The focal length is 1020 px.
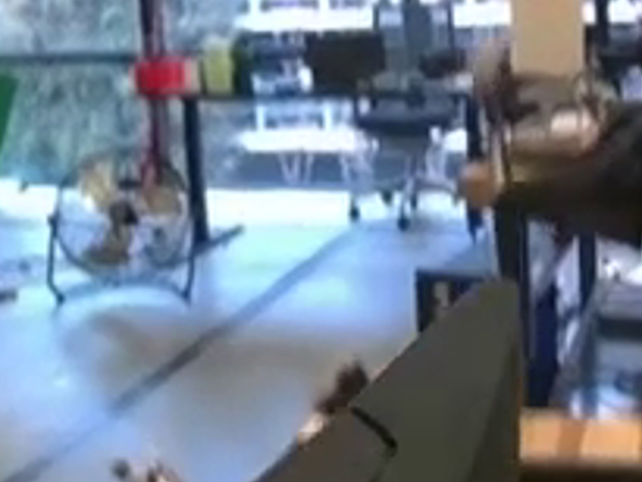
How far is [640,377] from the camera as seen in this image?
2.555 metres

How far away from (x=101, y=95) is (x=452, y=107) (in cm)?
176.5

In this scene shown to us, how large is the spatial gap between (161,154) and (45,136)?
34.03 inches

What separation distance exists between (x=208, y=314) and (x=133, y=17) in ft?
5.508

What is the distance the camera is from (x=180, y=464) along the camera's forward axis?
277.7cm

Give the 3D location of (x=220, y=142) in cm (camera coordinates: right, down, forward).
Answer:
(-43.0, -45.2, 470.5)

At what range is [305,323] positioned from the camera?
377.7cm

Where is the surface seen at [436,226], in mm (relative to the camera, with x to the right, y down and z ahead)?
(551, -69, 4745)

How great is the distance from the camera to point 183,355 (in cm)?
355.7

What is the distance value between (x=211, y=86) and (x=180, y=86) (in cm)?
13.0

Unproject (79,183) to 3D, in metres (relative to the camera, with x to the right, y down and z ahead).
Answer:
(-0.966, -0.250, 4.413)

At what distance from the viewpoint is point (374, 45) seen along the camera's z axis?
4061 mm

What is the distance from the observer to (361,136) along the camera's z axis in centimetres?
451.0

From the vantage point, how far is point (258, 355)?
3.495 metres

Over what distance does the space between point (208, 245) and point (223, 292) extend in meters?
0.754

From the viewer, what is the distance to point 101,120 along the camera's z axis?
492.3 centimetres

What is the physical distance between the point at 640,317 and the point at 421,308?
695 mm

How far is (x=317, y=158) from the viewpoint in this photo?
4.625 meters
